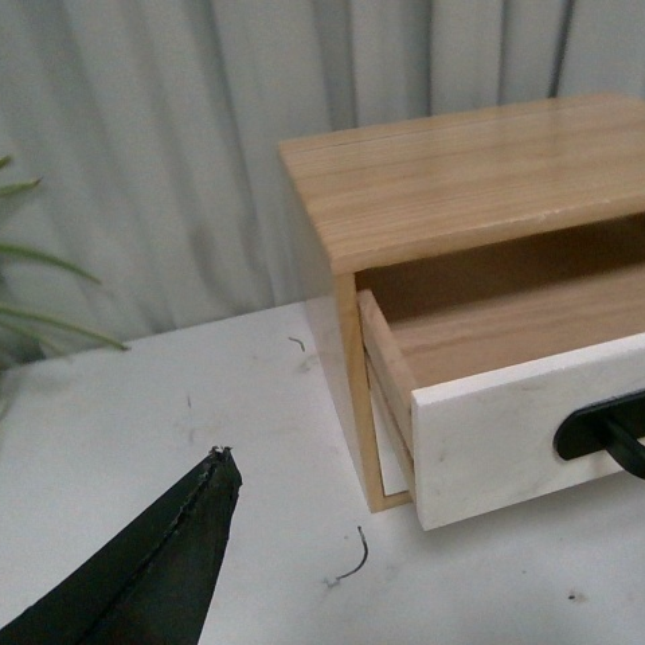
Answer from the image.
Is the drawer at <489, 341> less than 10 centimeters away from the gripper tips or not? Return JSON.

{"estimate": false}

